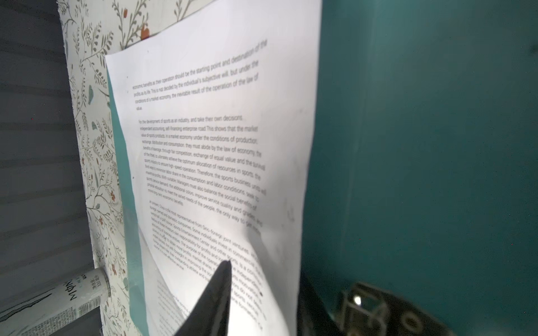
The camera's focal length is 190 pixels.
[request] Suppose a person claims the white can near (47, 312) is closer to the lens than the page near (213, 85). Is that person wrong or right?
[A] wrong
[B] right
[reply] A
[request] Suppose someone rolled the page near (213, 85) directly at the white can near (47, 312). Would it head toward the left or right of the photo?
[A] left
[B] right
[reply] A
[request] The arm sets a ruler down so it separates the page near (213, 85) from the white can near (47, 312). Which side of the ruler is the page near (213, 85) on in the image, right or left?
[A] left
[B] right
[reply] B
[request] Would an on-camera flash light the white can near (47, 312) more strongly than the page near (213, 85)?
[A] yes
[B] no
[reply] B
